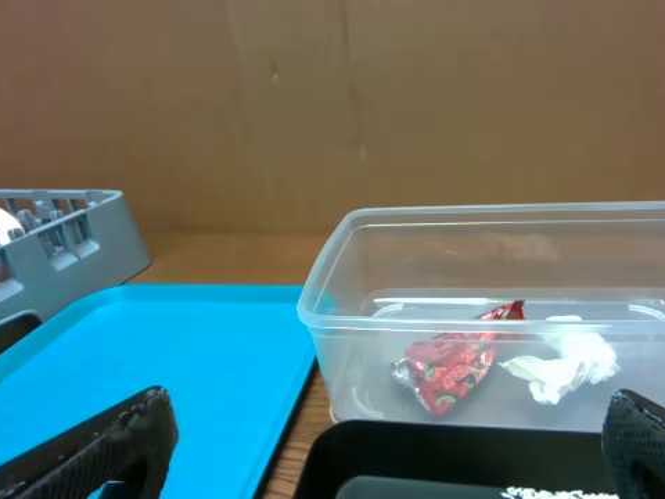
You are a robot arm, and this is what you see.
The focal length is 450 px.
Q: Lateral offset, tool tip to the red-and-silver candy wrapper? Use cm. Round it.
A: 3 cm to the right, approximately.
